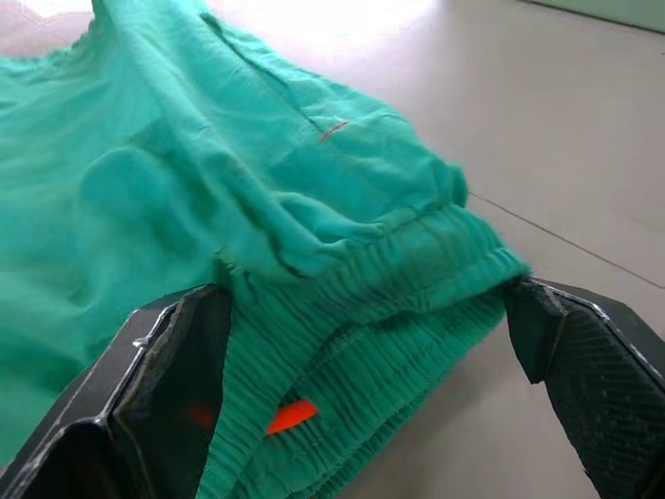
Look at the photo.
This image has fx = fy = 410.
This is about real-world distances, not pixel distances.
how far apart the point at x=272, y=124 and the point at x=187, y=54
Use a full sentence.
A string stretched from the point at x=272, y=124 to the point at x=187, y=54 would measure 0.075 m.
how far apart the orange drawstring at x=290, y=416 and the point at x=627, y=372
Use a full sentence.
A string stretched from the orange drawstring at x=290, y=416 to the point at x=627, y=372 would measure 0.074 m.
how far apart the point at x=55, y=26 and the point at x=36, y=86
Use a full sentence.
A string stretched from the point at x=55, y=26 to the point at x=36, y=86 would measure 0.131 m.
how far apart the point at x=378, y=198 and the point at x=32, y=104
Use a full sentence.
A string stretched from the point at x=378, y=198 to the point at x=32, y=104 would measure 0.257 m.
